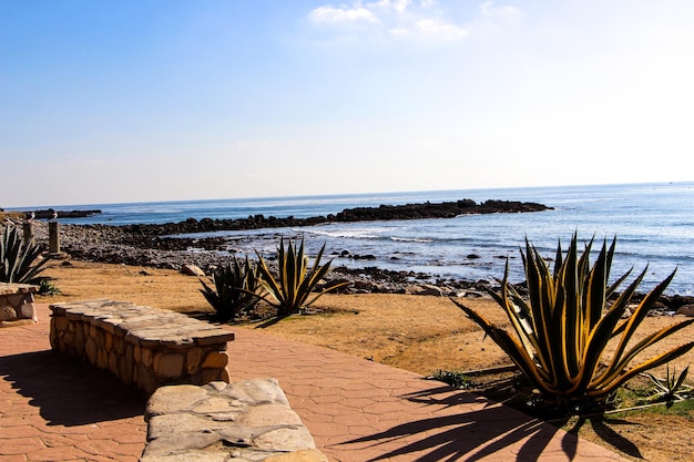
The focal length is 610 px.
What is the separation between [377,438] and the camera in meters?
4.00

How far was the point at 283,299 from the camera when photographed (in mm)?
9430

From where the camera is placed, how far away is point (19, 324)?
773 cm

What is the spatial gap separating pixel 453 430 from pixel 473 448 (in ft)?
1.03

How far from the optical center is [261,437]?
2949mm

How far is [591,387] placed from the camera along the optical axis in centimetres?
475

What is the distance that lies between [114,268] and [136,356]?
1387 centimetres

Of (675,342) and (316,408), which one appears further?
(675,342)

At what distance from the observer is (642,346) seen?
4.75 m

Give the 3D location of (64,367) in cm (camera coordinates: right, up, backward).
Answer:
(-266, -129, -579)

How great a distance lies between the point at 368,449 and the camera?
380cm

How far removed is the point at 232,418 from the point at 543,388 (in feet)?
8.82

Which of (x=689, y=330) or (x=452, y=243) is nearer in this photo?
(x=689, y=330)

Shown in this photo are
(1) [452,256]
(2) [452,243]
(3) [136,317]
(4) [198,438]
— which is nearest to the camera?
(4) [198,438]

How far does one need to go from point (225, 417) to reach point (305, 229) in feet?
145

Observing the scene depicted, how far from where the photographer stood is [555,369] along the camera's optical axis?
4.76 m

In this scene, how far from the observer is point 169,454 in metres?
2.66

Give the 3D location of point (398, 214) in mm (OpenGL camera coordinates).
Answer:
(4903, 1582, -58312)

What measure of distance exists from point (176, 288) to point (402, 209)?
47.5 metres

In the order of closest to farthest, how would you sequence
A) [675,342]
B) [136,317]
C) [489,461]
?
[489,461]
[136,317]
[675,342]

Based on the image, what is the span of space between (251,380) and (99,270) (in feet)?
46.5

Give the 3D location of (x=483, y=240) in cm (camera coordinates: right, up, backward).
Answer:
(740, -54, -3316)
